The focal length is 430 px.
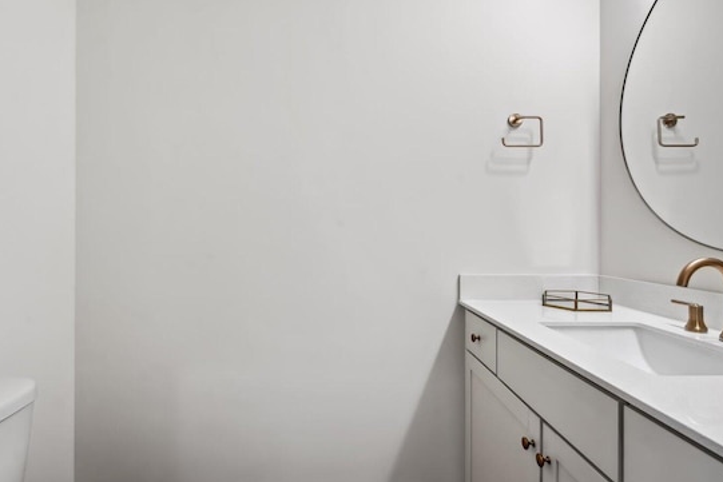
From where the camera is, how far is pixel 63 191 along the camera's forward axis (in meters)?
1.52

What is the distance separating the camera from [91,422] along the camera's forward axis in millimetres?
1596

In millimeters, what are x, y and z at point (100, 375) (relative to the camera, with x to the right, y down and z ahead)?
(-985, 509, 1596)

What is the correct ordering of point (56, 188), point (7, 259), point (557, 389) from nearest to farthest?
point (557, 389) < point (7, 259) < point (56, 188)

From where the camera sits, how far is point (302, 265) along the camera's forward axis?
64.6 inches

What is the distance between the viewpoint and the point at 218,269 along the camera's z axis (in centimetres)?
162

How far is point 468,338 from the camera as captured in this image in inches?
63.6

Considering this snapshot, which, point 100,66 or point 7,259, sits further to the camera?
point 100,66

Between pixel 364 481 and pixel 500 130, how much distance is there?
1443 millimetres

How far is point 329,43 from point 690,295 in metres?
1.46

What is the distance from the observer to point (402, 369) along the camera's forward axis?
5.47ft

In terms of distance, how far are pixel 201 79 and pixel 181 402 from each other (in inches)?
48.3

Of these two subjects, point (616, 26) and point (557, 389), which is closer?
point (557, 389)

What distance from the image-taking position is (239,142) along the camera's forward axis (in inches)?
63.8

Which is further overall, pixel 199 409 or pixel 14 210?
pixel 199 409

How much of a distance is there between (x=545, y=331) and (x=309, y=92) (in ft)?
3.80

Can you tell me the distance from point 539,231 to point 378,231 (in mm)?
624

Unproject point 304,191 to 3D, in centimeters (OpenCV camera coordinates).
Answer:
(-22, -19, 164)

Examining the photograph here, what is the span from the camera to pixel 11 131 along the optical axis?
126cm

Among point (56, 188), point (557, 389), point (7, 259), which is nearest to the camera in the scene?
point (557, 389)

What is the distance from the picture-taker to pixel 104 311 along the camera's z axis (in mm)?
1598

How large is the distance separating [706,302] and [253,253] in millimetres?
1436

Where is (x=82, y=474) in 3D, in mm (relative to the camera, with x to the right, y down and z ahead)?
(-1060, 886, 1601)
